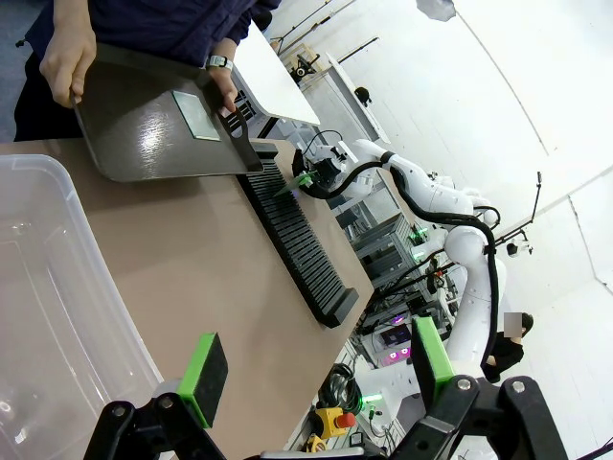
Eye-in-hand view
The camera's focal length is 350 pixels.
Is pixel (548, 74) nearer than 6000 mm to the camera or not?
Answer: Yep
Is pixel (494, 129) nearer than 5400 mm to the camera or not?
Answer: Yep
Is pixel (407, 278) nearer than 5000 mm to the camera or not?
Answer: Yep
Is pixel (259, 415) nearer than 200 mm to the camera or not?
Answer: Nope
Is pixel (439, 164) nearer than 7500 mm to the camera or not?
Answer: Yep
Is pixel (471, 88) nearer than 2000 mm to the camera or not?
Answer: Nope
